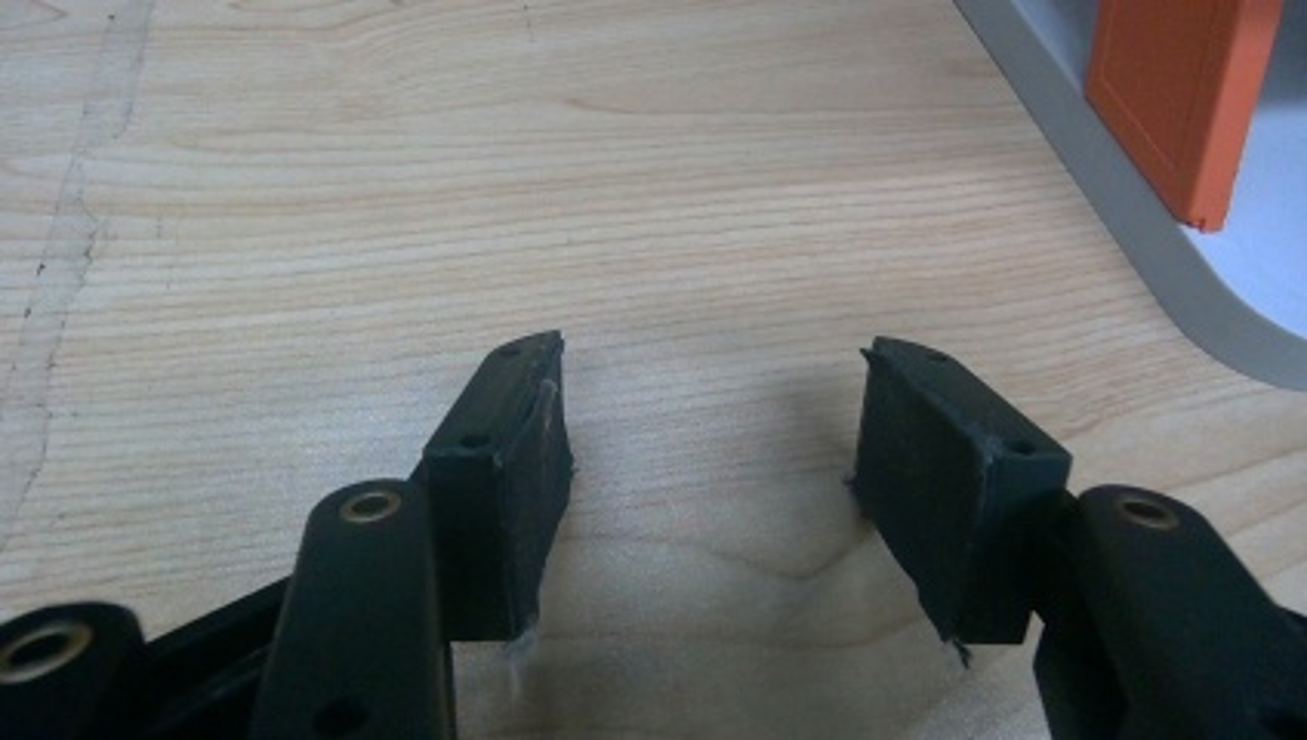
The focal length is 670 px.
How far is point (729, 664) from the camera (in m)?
0.095
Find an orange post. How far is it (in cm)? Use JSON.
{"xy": [1182, 103], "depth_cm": 11.6}
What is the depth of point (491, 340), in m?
0.121
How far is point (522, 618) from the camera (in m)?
0.075
